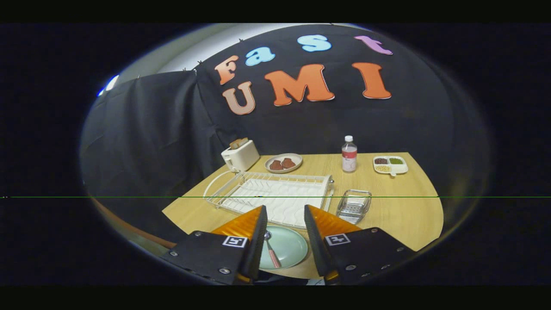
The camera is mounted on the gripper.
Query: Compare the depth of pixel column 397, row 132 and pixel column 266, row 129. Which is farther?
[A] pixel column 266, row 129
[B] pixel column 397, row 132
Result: A
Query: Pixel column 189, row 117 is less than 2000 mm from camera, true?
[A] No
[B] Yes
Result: B
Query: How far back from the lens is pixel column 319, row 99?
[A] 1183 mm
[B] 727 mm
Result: B
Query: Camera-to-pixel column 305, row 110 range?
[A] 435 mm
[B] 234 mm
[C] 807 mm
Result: C
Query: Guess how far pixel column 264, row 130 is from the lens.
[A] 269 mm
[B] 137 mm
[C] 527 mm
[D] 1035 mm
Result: D
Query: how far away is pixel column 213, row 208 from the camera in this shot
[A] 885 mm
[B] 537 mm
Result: B
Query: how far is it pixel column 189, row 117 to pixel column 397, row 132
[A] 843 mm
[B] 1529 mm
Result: B
